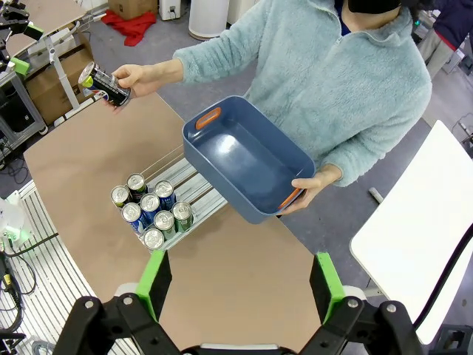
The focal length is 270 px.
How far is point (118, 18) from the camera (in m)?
2.48
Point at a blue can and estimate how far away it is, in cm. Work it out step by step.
Position in the image: (150, 201)
Opposite edges: (142, 212), (159, 203)
Apparent size = √((159 - 142)² + (212 - 203)²) = 19 px
Actual size ≈ 4.9 cm
Depth = focal length · actual size / apparent size = 270 · 4.9 / 19 = 69.6 cm
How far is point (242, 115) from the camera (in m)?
0.67
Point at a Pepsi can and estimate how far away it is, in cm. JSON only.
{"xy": [131, 214], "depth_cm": 64.4}
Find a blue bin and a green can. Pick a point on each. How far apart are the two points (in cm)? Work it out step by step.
Blue bin: pixel (239, 151), depth ≈ 67.1 cm
Green can: pixel (181, 210), depth ≈ 67.1 cm
Difference across the image ≈ 21.1 cm
Depth difference = 67.1 - 67.1 = 0.0 cm
Straight-line distance = √(difference across the image² + depth difference²) = √(21.1² + 0.0²) = 21.1 cm
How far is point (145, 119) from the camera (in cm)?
94.0
